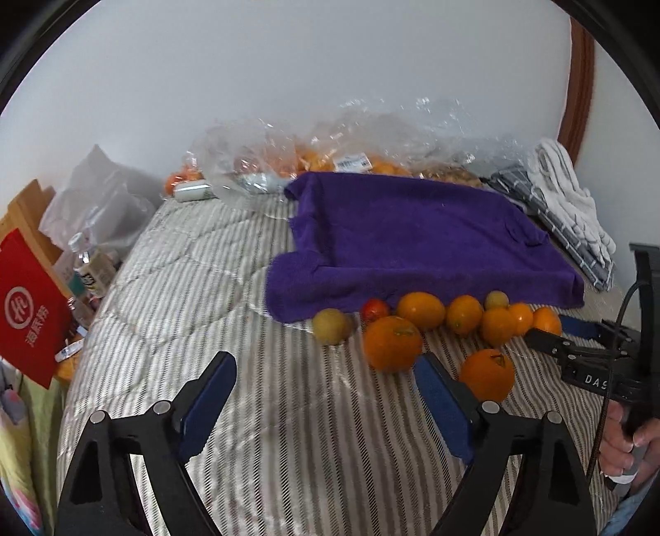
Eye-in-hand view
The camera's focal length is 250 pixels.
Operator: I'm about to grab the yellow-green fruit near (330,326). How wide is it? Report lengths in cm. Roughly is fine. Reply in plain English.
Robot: It measures about 3 centimetres.
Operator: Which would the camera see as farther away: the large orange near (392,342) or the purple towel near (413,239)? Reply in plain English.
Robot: The purple towel, by depth.
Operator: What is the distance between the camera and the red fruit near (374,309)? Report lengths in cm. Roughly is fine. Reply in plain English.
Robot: It's 19 centimetres away.
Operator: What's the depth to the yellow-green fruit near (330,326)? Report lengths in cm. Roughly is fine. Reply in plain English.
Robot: It's about 17 centimetres away.
